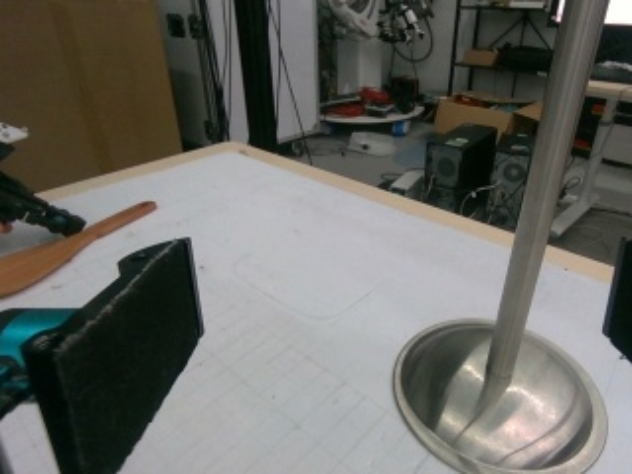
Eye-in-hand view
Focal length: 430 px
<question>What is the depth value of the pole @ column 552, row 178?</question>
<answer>21.0 centimeters.</answer>
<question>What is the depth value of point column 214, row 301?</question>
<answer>41.0 centimeters.</answer>
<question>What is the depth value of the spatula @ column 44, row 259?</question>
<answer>48.0 centimeters.</answer>
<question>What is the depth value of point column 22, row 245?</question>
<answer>52.2 centimeters.</answer>
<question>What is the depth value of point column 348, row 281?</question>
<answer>42.8 centimeters.</answer>
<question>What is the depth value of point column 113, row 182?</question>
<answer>68.5 centimeters.</answer>
